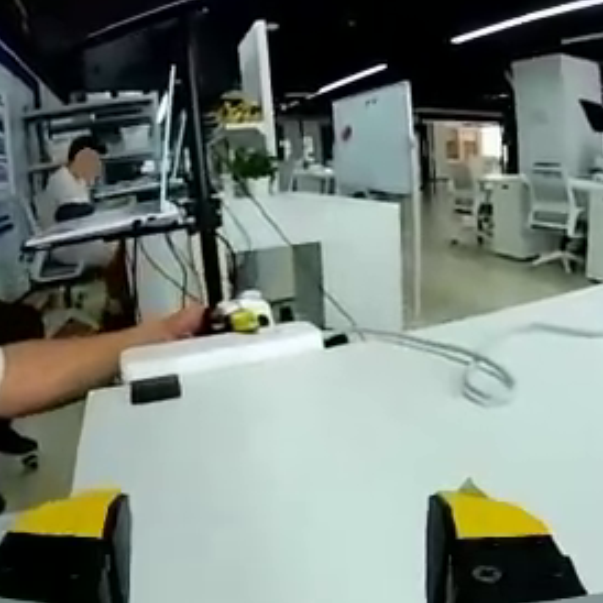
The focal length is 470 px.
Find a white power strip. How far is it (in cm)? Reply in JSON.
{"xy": [194, 357], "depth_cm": 48.2}
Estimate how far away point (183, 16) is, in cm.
75.5
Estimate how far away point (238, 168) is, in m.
3.06
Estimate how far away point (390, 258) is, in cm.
204.8
